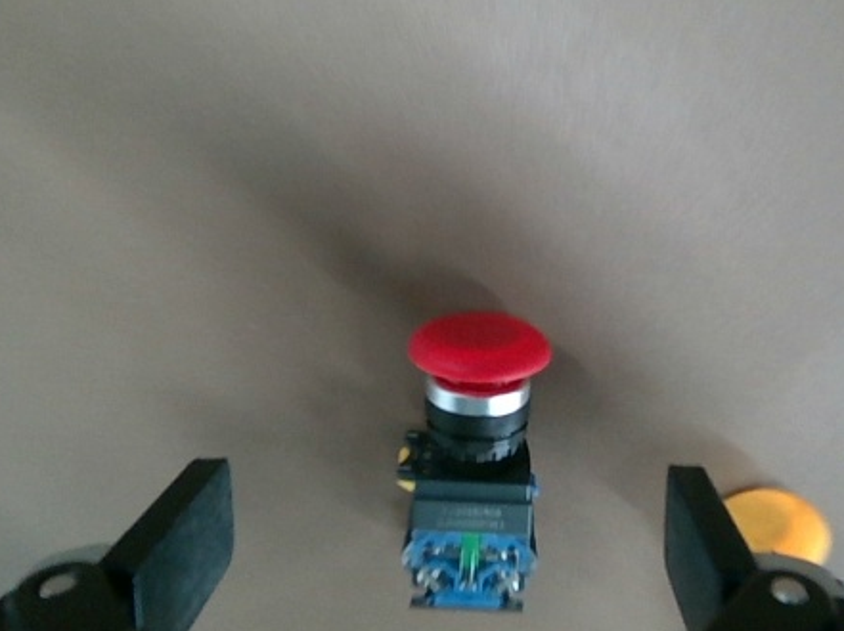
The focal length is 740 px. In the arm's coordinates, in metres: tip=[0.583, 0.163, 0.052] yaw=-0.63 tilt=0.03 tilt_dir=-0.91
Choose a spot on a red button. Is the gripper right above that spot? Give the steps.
Red button: at (475, 352)
Where the gripper would land: (458, 433)
Offset right in the image ≈ 0.005 m
Offset up in the image ≈ 0.021 m
Image right, in the arm's axes = (cos(yaw), sin(yaw)) = (cos(-0.63), sin(-0.63)) = (0.808, -0.589)
Image up, in the arm's axes = (-sin(yaw), cos(yaw)) = (0.589, 0.808)
Move = offset right × image right + offset up × image up = 0.005 × (0.808, -0.589) + 0.021 × (0.589, 0.808) = (0.016, 0.014) m
Target = tip + move = (0.583, 0.163) + (0.016, 0.014) = (0.599, 0.177) m
Distance to move = √(0.016² + 0.014²) = 0.021 m
Lined up (within 0.02 m)? 0.021 ≥ 0.02, so no
